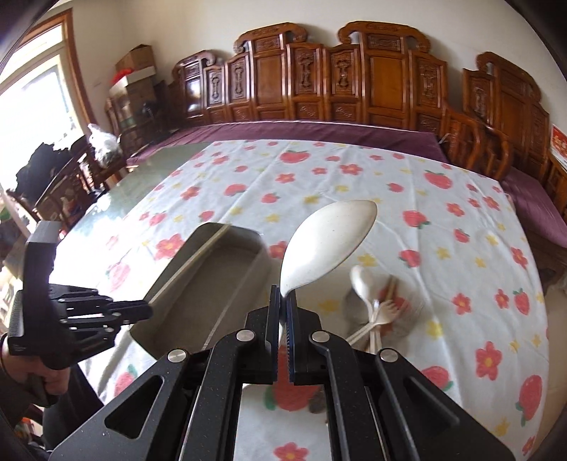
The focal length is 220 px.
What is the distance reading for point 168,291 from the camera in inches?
10.98

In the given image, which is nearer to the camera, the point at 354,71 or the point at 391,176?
the point at 391,176

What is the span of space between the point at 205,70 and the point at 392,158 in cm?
156.1

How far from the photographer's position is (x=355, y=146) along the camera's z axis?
22.27 inches

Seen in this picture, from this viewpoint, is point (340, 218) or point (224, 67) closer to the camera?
point (340, 218)

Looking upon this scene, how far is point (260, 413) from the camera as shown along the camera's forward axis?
180 mm

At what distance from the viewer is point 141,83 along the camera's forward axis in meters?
1.243

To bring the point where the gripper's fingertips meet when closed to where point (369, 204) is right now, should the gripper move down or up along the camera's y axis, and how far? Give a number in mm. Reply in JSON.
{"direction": "up", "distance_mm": 55}

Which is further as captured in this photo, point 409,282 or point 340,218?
point 409,282

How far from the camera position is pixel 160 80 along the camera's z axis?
1399 millimetres

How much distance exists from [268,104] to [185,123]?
0.840 metres

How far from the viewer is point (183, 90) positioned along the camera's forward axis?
54.46 inches

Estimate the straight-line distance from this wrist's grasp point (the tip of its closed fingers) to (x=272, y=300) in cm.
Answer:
2.3

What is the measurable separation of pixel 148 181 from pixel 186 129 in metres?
1.198

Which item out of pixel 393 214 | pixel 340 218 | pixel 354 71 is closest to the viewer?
pixel 340 218

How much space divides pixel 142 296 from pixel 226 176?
0.359 meters

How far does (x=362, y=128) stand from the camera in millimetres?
957

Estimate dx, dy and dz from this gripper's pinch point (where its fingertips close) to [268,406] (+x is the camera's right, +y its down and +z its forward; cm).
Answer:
(-1.7, 14.4, 5.6)

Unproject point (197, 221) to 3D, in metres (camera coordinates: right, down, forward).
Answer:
(-0.172, -0.036, 0.422)

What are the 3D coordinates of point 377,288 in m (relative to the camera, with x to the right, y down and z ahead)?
(0.128, 0.066, 0.267)

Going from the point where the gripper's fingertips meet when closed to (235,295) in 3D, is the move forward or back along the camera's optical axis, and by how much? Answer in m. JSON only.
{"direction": "forward", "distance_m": 0.102}

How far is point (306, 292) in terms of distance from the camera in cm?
28.2

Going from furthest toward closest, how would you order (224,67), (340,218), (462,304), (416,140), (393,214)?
(224,67)
(416,140)
(393,214)
(462,304)
(340,218)

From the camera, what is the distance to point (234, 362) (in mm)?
64

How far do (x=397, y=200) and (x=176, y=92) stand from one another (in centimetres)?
195.5

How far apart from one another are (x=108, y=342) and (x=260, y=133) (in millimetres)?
1136

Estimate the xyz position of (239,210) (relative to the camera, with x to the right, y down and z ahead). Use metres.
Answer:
(-0.086, -0.058, 0.427)
